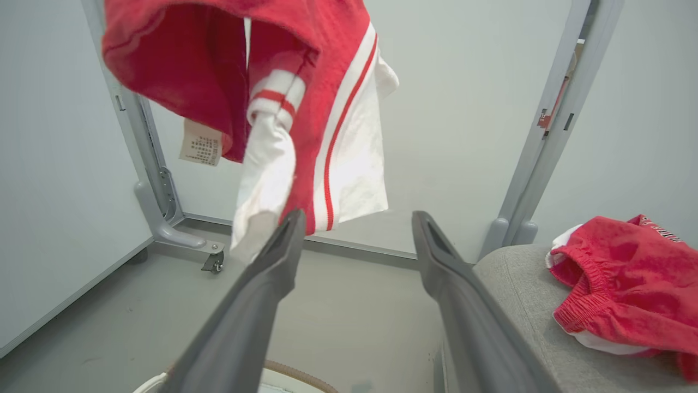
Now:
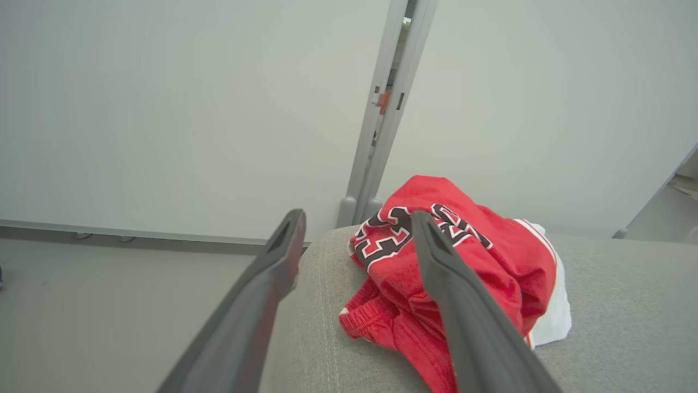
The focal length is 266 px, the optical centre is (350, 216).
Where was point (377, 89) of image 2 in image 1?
[544, 111]
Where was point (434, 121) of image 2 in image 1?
[608, 139]
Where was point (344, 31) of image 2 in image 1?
[513, 61]
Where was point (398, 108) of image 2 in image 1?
[565, 128]
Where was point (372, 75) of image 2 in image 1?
[540, 98]
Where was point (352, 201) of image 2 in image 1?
[504, 222]
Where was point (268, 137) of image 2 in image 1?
[428, 162]
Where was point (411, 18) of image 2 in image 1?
[585, 40]
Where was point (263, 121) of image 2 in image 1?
[426, 148]
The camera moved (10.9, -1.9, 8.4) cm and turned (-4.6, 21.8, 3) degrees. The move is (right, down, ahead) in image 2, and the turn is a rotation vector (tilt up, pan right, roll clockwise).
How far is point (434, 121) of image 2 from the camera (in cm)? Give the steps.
In image 1: (608, 139)
Lens distortion: too large to triangulate
Depth: about 61.0 cm
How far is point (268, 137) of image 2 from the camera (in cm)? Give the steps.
In image 1: (428, 162)
Lens distortion: small
With the camera's turn undone = (428, 162) rotated by (4.6, -21.8, -3) degrees = (322, 140)
Shift in x = 322 - 268 = 54 px
Pixels from centre = 322 - 350 = -28 px
Depth = (focal length * move right - pixels from centre * move ahead) / shift = (266 * 10.9 - (-28) * 8.4) / 54 = (2899.4 - (-235.2)) / 54 = 3134.6 / 54 = 58.0 cm
